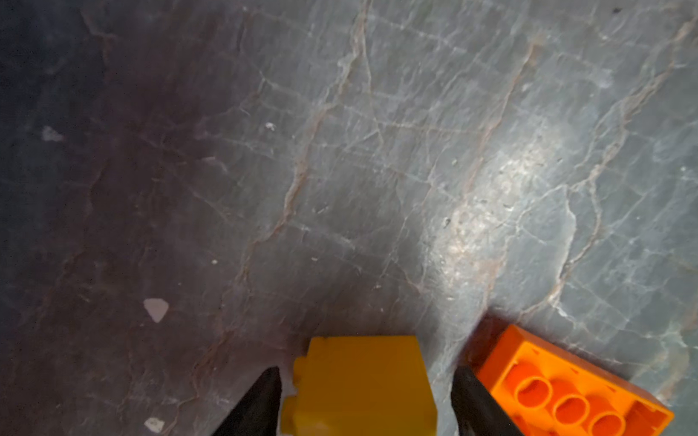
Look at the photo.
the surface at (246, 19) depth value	8.4 centimetres.
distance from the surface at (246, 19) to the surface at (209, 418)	13.3 centimetres.
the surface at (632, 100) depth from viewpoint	8.4 centimetres.
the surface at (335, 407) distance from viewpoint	7.7 centimetres.
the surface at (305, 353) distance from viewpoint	10.8 centimetres.
